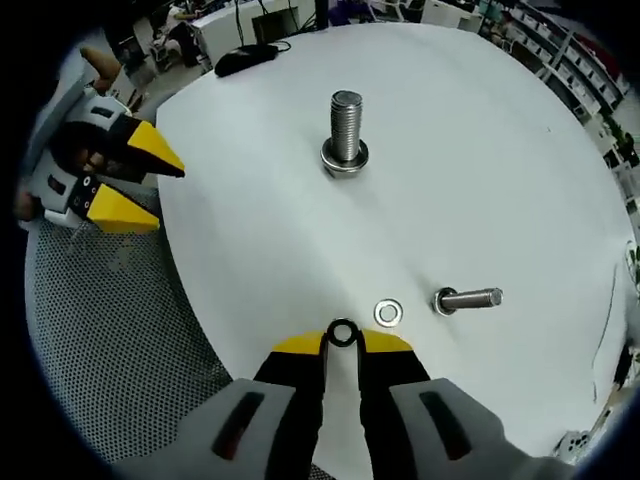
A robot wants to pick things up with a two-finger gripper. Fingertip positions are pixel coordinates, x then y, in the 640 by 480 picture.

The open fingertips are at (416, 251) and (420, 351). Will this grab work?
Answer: No

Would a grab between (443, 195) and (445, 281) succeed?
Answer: No

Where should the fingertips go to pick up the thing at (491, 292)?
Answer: [[459, 346], [462, 253]]

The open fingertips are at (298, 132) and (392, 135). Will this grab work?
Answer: Yes

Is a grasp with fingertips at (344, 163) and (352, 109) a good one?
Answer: Yes

